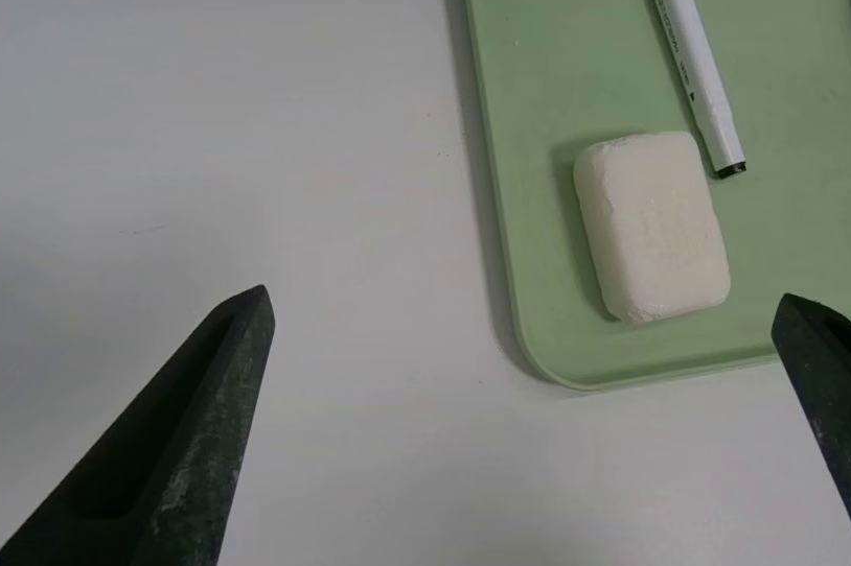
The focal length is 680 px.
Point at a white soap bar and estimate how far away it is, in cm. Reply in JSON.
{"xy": [640, 180], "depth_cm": 30.8}
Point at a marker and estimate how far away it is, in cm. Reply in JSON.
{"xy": [672, 4], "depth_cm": 34.2}
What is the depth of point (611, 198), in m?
0.304
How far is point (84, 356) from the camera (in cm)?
26.0
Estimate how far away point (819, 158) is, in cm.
37.5
